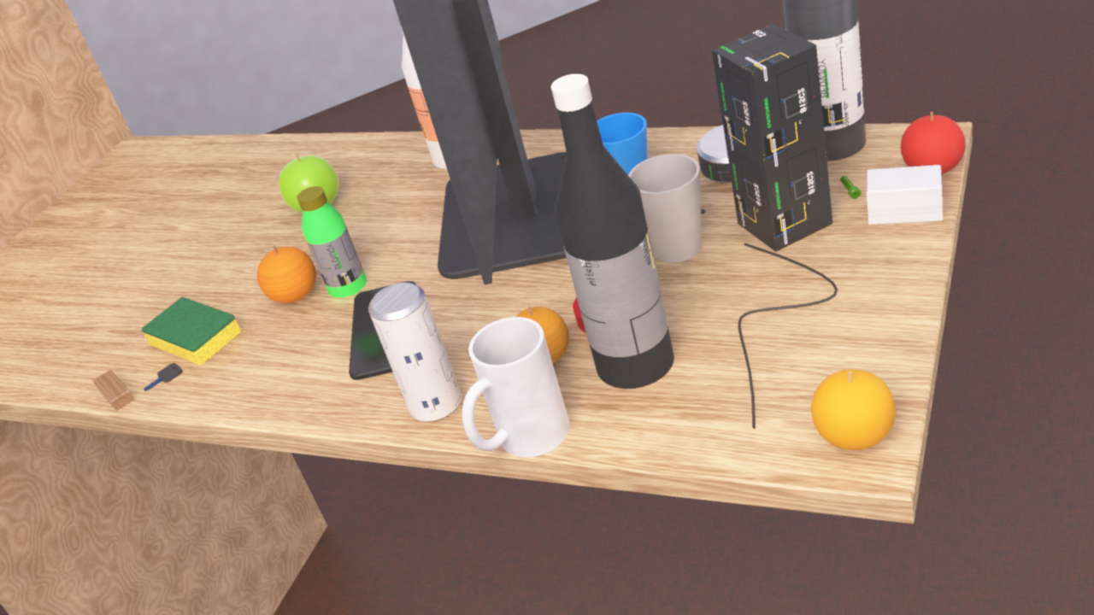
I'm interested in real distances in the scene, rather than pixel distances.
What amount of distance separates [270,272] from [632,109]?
2278 millimetres

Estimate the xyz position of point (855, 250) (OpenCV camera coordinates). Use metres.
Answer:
(0.312, -0.057, 1.180)

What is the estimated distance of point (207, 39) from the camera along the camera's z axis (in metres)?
3.645

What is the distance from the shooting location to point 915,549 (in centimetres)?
199.9

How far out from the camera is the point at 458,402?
44.17 inches

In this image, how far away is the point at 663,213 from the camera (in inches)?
46.72

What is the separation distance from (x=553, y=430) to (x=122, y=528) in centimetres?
106.8

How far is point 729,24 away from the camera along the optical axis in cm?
373.9

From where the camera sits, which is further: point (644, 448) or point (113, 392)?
point (113, 392)

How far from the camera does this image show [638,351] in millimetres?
1066

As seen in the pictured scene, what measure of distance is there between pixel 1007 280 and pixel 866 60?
1094mm

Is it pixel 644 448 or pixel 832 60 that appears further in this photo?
pixel 832 60

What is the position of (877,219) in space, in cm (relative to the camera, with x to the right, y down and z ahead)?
(33.9, -9.1, 120.1)

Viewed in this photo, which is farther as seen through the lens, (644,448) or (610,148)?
(610,148)

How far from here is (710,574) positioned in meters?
2.054

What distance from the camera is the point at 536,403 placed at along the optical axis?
1.017 m

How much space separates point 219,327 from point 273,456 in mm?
949
